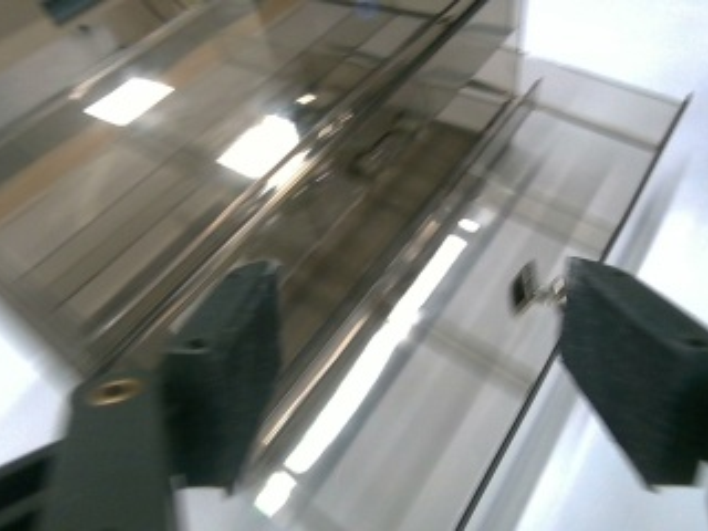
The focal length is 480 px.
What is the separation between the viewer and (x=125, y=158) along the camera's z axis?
0.235 metres

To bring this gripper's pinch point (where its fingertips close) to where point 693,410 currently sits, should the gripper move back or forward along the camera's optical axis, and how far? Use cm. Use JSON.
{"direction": "back", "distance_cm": 4.4}

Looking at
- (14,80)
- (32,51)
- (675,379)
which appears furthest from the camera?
(14,80)

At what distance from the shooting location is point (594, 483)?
0.172 meters

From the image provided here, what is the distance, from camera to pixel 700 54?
305 mm

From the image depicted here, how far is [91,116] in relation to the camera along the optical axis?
8.67 inches

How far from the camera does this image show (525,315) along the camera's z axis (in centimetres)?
21.7

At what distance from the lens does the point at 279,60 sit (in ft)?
0.928

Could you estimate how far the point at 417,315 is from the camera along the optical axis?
227 millimetres

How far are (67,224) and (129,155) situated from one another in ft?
0.141

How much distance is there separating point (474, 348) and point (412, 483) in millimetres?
63

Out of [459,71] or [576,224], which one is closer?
[459,71]

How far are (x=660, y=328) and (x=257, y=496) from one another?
0.167 metres

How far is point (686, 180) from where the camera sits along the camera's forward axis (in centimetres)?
24.6

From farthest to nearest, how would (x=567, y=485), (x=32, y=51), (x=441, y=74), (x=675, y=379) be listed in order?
(x=32, y=51)
(x=441, y=74)
(x=567, y=485)
(x=675, y=379)

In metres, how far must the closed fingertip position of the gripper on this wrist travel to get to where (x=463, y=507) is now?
0.106

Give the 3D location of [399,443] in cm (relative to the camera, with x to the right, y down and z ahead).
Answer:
(1.8, 7.2, 19.3)

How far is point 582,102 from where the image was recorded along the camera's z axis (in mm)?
297

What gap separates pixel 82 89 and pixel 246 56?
0.293ft

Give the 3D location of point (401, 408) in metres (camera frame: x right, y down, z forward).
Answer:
(0.020, 0.060, 0.202)

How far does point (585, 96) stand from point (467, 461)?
24.1 cm

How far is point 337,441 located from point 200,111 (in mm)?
180

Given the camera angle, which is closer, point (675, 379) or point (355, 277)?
point (675, 379)

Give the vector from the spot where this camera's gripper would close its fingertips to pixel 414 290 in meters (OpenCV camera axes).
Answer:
(0.016, 0.005, 0.122)

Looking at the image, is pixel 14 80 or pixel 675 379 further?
pixel 14 80

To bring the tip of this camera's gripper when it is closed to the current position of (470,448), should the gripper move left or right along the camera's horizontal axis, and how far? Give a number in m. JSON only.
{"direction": "right", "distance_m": 0.032}

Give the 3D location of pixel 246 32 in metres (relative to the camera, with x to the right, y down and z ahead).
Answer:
(-0.059, -0.129, 0.266)
